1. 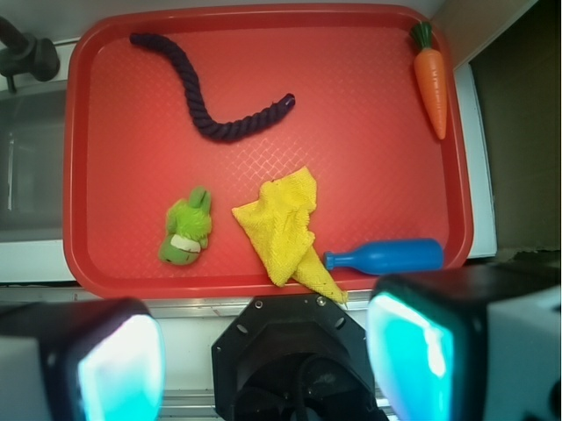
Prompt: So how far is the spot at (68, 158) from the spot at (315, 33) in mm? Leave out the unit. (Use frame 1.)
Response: 297

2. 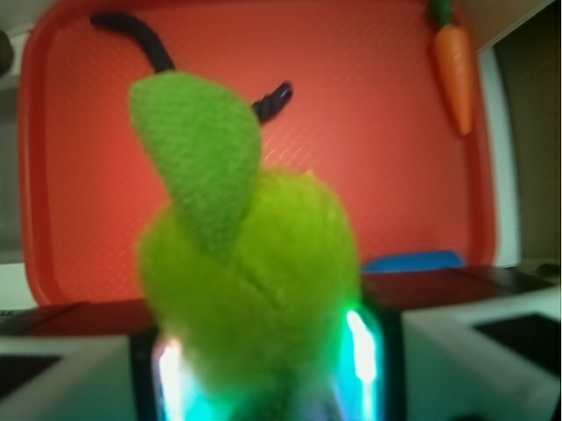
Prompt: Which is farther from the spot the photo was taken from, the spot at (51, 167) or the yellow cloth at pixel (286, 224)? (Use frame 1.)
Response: spot at (51, 167)

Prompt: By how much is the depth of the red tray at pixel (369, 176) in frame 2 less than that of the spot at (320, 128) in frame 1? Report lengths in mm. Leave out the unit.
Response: 51

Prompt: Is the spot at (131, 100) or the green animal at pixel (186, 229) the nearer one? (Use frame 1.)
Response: green animal at pixel (186, 229)

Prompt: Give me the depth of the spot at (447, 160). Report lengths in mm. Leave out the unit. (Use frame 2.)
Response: 258

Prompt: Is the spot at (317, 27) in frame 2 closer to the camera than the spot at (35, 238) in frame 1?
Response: Yes.

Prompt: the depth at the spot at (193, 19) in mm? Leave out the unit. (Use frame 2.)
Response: 250

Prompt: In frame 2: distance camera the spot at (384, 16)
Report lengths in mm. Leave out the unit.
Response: 257

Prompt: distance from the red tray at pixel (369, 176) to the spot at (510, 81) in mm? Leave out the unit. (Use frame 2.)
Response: 172

